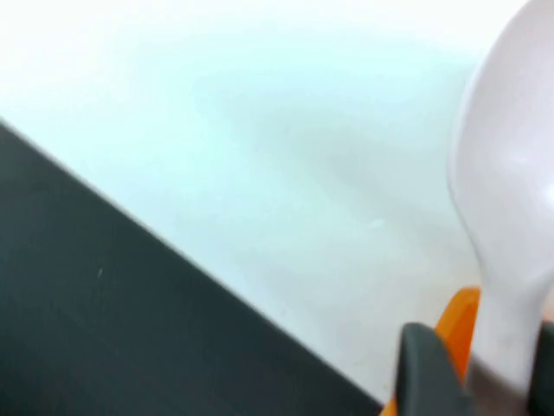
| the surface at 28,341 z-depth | 11.9 inches |
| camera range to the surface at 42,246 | 13.9 inches |
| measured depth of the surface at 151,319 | 12.6 inches |
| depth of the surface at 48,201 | 15.1 inches |
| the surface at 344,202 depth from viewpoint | 11.8 inches |
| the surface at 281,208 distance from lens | 12.4 inches |
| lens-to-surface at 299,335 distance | 12.5 inches |
